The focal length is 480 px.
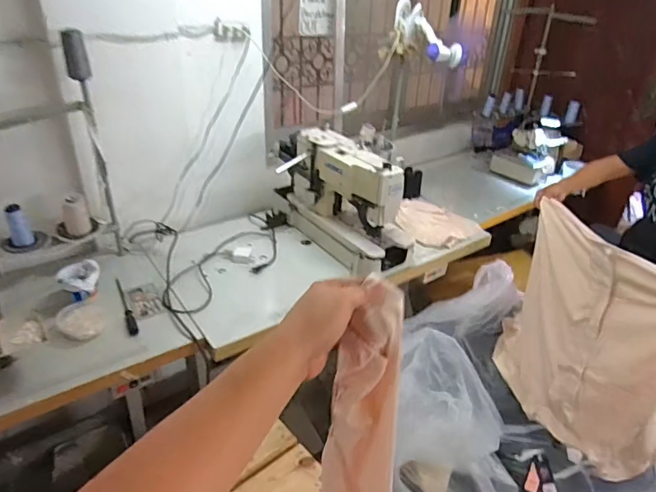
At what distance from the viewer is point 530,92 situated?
2.578 metres

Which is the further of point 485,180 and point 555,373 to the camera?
point 485,180

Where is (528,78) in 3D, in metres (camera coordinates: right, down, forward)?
(1.097, -0.919, 2.558)

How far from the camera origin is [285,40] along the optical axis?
206.5cm

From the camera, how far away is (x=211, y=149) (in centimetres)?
158.2

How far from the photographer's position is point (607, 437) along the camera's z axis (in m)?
1.326

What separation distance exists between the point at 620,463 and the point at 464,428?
46.1 centimetres

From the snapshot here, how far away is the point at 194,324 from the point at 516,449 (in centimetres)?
112.8

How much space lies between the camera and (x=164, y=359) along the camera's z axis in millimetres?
1199

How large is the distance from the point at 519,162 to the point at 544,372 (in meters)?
1.129

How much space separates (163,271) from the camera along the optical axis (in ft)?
4.718

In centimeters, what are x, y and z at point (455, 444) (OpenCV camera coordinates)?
(35.9, 55.5, 132.7)

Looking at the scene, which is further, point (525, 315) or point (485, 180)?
point (485, 180)

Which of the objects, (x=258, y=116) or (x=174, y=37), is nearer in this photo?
(x=174, y=37)

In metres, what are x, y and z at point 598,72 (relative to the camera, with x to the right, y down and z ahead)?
(1.341, -0.861, 2.307)

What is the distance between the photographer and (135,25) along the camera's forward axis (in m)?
1.364

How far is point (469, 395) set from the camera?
1.384 metres

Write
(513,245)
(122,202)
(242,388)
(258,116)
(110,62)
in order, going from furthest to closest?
(513,245) → (258,116) → (122,202) → (110,62) → (242,388)

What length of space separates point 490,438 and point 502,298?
1.507ft

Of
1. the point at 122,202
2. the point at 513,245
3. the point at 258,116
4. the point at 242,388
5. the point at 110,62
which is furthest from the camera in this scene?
the point at 513,245

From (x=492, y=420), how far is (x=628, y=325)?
47.5 cm

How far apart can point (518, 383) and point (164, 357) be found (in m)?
1.116

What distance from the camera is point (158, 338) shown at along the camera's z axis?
1.204 m
